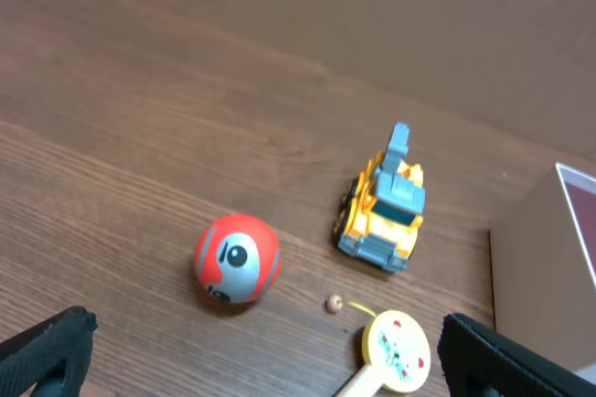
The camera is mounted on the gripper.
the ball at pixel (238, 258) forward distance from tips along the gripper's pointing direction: 11 centimetres.
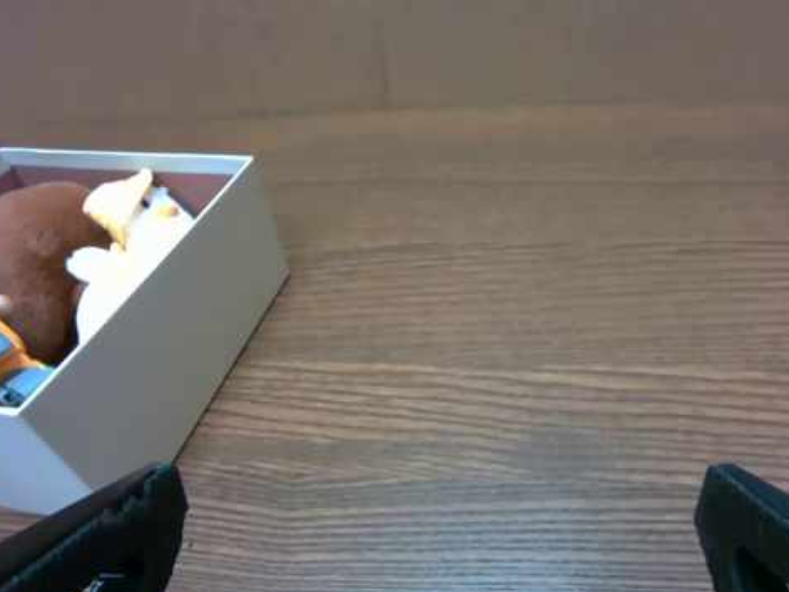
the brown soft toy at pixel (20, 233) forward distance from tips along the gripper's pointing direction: 22 centimetres.
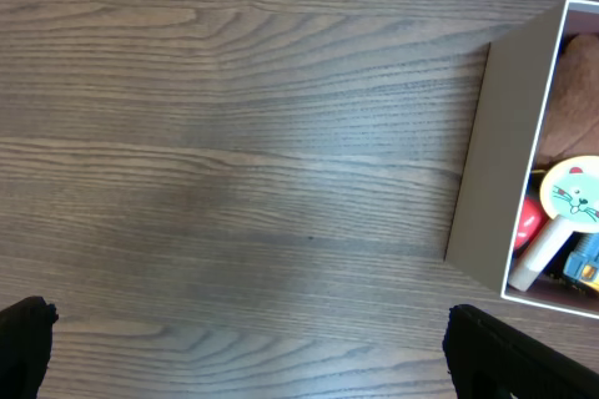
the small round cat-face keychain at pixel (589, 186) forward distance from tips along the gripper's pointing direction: 16 centimetres.
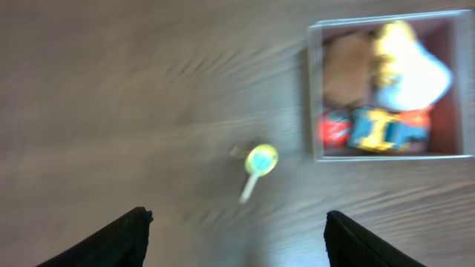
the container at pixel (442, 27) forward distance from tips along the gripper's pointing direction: 30 centimetres.
